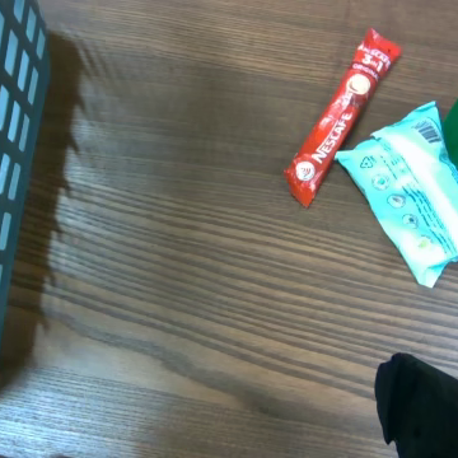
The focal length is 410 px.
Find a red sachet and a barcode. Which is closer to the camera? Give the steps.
Red sachet: pixel (378, 55), depth ≈ 33.3 cm
Barcode: pixel (425, 127), depth ≈ 30.1 cm
Compare the depths: 30.1 < 33.3
Closer to the camera: barcode
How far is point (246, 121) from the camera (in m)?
0.34
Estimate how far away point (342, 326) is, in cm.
32.1
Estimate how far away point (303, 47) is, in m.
0.35
